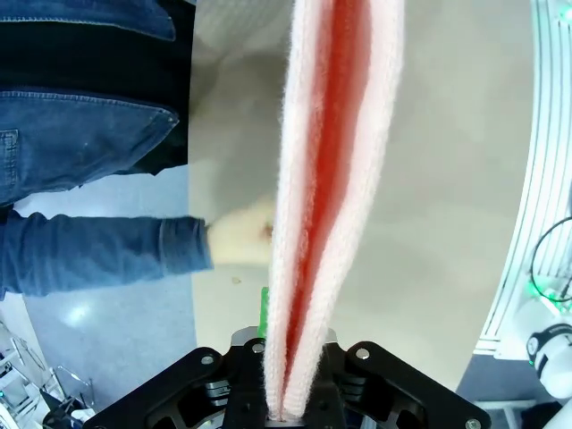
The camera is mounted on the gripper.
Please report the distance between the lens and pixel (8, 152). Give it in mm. Approximately 275 millimetres
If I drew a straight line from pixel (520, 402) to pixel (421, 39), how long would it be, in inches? Approximately 91.3 inches
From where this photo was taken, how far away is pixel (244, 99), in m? Approximately 0.523 metres
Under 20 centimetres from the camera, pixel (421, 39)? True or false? False
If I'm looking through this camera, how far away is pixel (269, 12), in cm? Approximately 47.0 centimetres
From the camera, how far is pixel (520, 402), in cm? Approximately 151.1 centimetres
